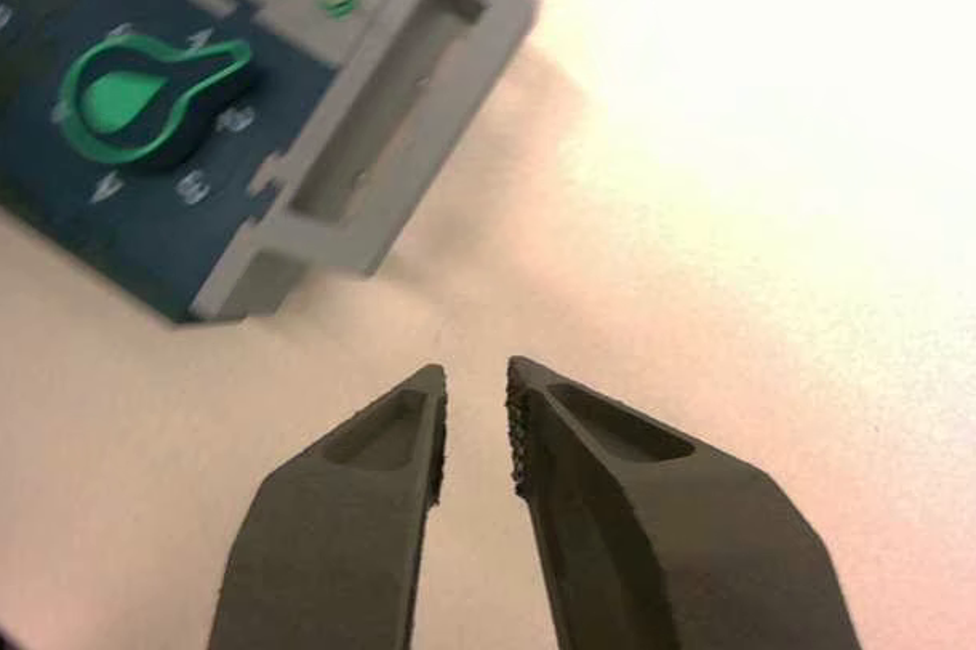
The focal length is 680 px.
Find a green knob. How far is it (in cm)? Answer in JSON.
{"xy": [146, 93], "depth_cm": 22.3}
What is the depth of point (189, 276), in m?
0.240
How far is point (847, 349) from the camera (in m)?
0.311
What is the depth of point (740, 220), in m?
0.317
